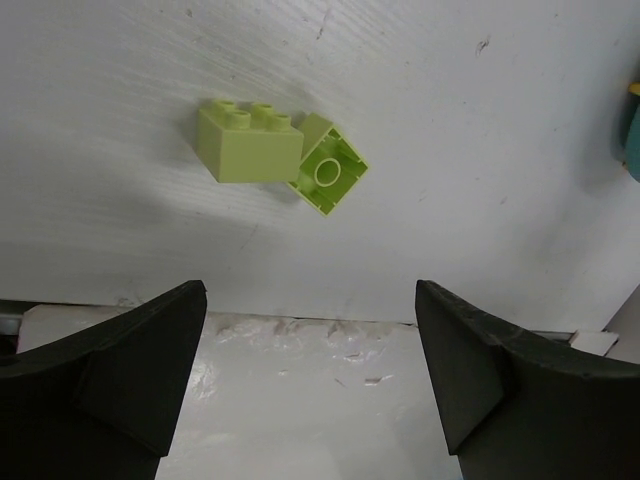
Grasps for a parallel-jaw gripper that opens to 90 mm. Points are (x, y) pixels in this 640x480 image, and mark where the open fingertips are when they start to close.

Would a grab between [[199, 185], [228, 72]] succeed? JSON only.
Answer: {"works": true}

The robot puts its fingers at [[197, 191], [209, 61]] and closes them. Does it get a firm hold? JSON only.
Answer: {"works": true}

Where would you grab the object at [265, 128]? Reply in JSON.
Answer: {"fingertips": [[179, 192], [300, 86]]}

